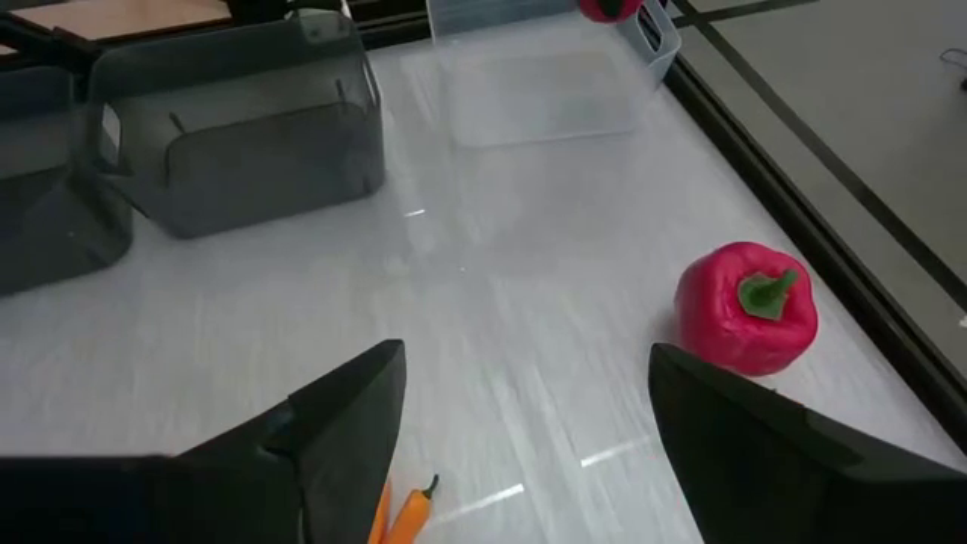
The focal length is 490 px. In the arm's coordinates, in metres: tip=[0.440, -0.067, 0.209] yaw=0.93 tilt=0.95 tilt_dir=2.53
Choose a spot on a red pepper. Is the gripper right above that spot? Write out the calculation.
Red pepper: pixel (744, 307)
Spot straight below the gripper: (516, 505)
Error right in the picture ≈ 0.130 m
Error up in the picture ≈ 0.092 m
Picture right, in the arm's axes = (cos(yaw), sin(yaw)) = (cos(0.93), sin(0.93)) = (0.598, 0.802)
Picture up, in the arm's axes = (-sin(yaw), cos(yaw)) = (-0.802, 0.598)
Move = error right × picture right + error up × picture up = 0.130 × (0.598, 0.802) + 0.092 × (-0.802, 0.598) = (0.004, 0.159) m
Goal = tip + move = (0.440, -0.067) + (0.004, 0.159) = (0.444, 0.092) m
Length of the move = √(0.004² + 0.159²) = 0.159 m
Lined up (within 0.02 m)? 0.159 ≥ 0.02, so no
